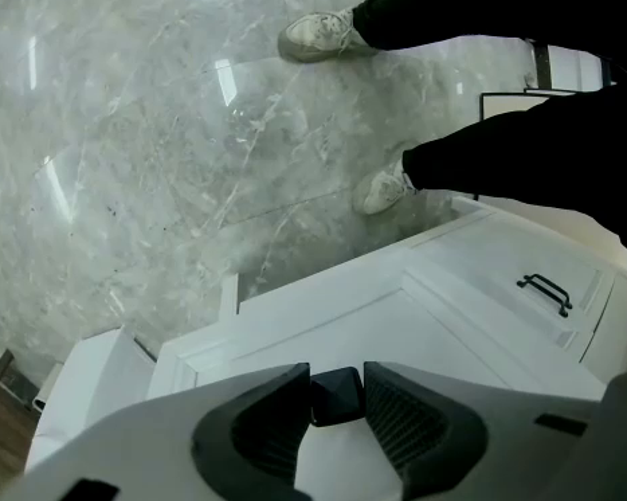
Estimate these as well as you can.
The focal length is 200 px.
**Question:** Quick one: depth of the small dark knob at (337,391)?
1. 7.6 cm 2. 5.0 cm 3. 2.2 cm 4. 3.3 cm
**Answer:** 1

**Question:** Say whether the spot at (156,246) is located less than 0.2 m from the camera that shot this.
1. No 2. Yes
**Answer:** 1

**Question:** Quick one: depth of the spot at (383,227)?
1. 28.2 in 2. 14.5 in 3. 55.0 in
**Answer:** 1

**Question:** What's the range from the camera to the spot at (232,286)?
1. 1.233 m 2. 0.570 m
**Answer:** 2

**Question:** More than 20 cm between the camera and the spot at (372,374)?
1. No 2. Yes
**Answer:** 1

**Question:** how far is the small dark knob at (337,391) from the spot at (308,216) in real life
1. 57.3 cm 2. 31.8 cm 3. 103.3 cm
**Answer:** 1

